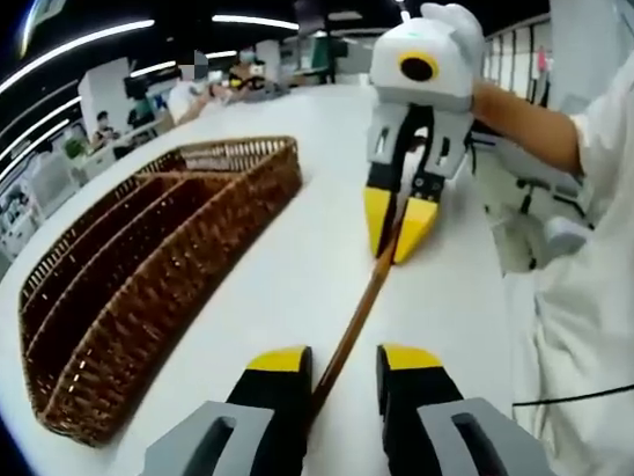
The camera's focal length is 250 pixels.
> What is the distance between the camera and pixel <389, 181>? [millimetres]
173
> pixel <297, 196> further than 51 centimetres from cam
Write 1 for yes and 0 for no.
0
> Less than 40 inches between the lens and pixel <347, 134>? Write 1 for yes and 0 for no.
1
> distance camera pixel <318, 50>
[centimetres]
129
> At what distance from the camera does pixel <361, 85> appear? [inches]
53
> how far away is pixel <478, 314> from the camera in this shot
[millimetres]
119
